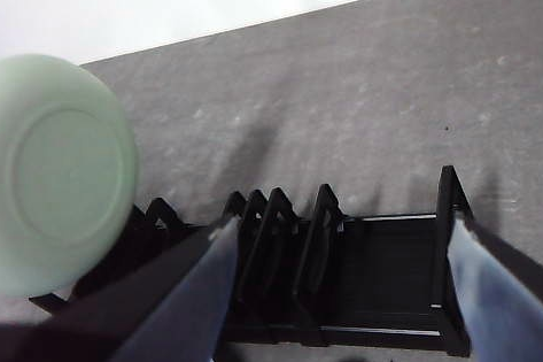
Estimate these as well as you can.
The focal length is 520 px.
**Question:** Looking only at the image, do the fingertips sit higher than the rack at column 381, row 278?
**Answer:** Yes.

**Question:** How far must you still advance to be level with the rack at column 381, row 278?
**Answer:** Estimated 0.254 m.

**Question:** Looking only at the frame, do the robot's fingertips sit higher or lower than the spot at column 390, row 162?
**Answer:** In the frame, the robot's fingertips appear lower than the spot at column 390, row 162.

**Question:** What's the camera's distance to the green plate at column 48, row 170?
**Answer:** The green plate sits about 0.377 m away.

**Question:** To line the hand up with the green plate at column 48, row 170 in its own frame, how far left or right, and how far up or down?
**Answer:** Go 0.215 m left and 0.094 m down.

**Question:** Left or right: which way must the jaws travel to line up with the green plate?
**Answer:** left

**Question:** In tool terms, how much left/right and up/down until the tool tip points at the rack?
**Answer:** Go 0.032 m right and 0.211 m down.

